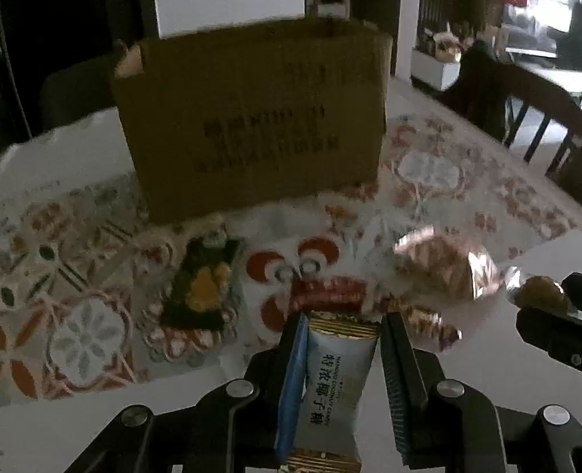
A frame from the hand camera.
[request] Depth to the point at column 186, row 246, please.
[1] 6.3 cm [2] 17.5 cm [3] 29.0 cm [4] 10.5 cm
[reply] [3]
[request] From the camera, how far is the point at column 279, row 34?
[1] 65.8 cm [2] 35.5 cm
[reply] [2]
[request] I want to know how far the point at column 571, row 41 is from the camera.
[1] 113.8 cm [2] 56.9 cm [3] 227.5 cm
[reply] [3]
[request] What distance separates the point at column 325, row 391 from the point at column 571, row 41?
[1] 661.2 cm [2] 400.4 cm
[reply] [2]
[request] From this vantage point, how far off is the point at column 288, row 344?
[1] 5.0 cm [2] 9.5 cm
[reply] [2]
